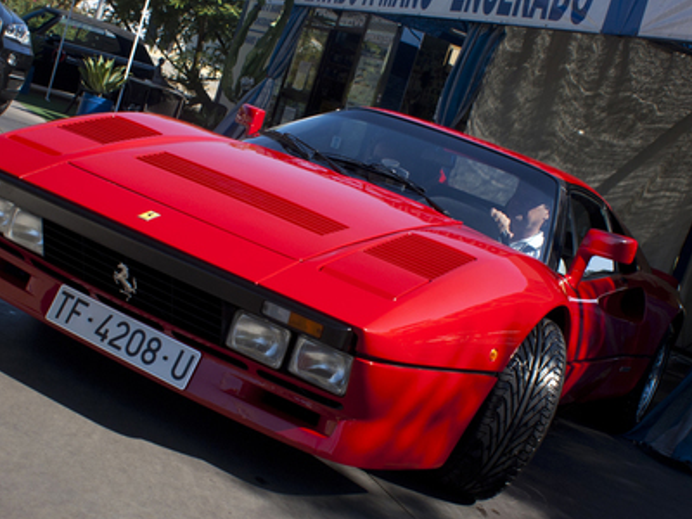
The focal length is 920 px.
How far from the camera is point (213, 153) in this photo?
3404 mm

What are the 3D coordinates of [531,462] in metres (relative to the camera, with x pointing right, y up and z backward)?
(0.80, -0.88, -3.98)

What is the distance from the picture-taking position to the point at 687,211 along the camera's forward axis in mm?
9126

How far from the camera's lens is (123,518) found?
2254 millimetres

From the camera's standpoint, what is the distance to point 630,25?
6863 millimetres

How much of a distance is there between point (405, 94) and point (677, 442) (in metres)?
8.57

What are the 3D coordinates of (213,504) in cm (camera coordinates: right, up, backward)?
(-36, -67, -249)

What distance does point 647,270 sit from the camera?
5154 millimetres

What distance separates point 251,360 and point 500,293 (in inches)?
32.4

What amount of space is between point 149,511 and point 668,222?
7.83 meters

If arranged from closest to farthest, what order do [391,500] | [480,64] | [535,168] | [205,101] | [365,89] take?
[391,500]
[535,168]
[480,64]
[365,89]
[205,101]

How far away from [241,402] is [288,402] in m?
0.14

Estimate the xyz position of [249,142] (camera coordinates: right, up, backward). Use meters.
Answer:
(-0.41, 0.49, -3.87)

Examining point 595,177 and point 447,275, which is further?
point 595,177

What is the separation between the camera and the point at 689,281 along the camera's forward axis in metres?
9.22

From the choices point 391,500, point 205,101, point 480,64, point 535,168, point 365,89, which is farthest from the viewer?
point 205,101

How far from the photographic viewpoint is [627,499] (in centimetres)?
405

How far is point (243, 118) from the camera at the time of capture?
14.1 feet

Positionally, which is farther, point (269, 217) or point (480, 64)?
point (480, 64)

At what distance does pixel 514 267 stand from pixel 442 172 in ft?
2.86

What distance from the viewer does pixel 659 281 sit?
5.35 metres

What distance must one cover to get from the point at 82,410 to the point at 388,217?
1186 millimetres

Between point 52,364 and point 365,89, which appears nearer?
point 52,364
